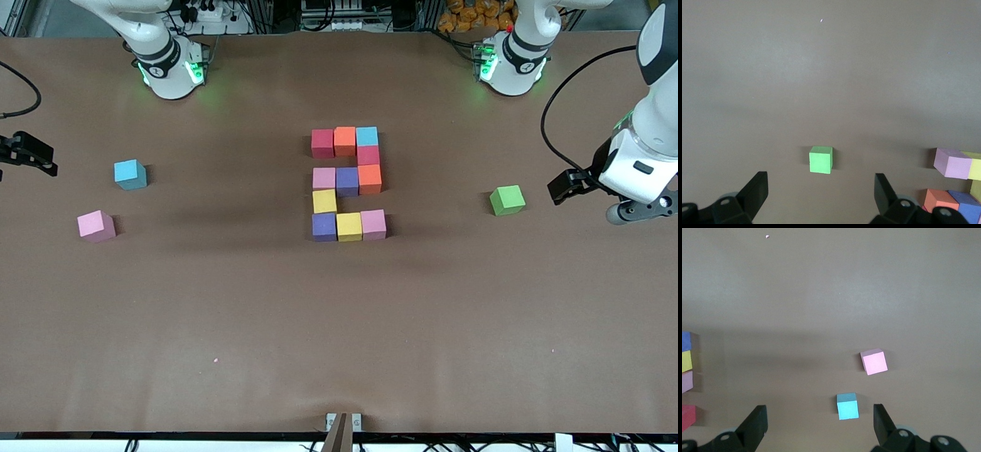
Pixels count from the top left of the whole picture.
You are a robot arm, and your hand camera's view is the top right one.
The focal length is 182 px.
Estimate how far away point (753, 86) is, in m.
0.55
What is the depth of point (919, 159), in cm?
54.6
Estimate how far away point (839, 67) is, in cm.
52.0
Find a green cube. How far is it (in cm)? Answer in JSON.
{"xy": [821, 159], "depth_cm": 50.8}
